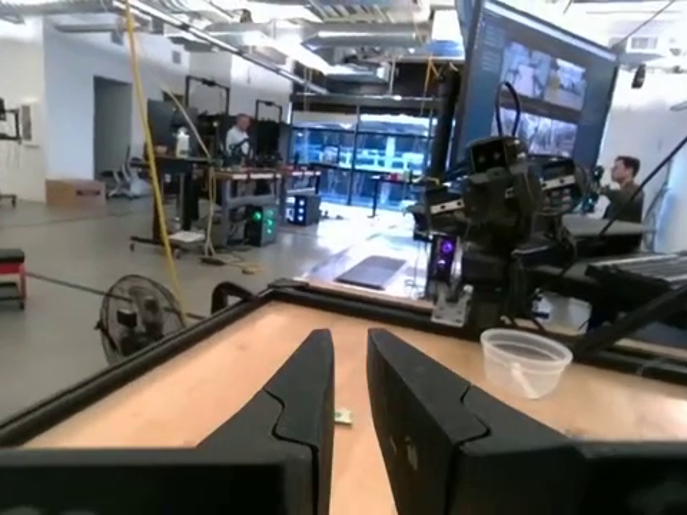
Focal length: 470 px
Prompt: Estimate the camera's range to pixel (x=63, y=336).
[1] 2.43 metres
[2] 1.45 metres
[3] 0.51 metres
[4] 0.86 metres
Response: [1]

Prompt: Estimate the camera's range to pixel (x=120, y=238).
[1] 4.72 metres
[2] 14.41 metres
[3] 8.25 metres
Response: [1]

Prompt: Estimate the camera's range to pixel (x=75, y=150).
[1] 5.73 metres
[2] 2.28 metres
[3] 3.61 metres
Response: [1]

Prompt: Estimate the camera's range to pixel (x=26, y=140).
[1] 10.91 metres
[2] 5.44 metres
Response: [2]

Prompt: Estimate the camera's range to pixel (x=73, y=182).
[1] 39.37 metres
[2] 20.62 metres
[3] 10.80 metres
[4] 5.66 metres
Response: [4]

